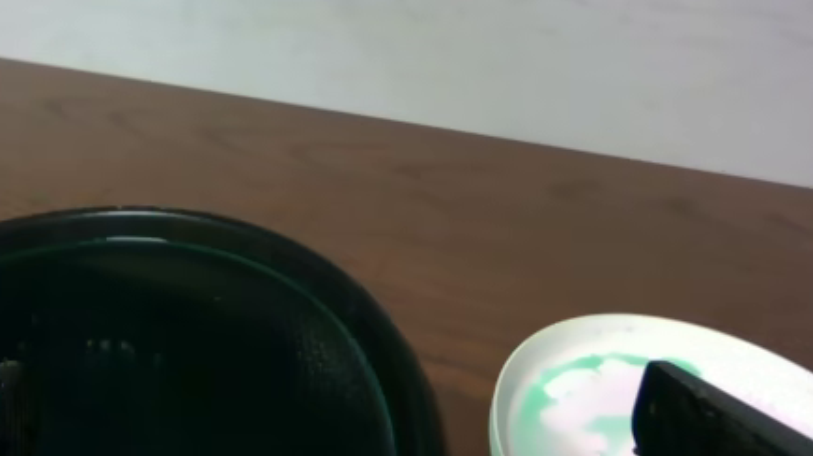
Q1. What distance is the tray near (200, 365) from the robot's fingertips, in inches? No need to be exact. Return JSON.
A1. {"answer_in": 10}

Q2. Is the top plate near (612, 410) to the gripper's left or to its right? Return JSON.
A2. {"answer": "right"}

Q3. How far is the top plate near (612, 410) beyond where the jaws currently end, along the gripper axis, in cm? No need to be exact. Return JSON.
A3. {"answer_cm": 15}

